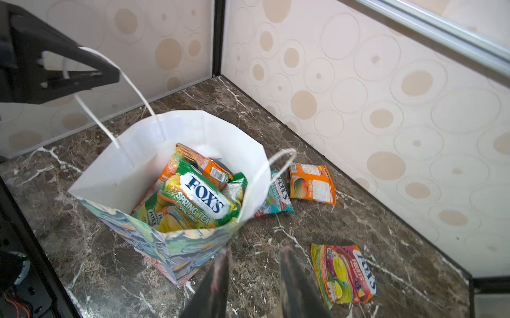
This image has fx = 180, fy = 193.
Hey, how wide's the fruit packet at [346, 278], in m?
about 0.134 m
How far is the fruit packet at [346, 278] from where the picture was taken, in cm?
about 40.7 cm
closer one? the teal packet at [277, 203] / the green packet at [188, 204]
the green packet
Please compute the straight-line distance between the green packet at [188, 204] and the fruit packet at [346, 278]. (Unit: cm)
about 38.5 cm
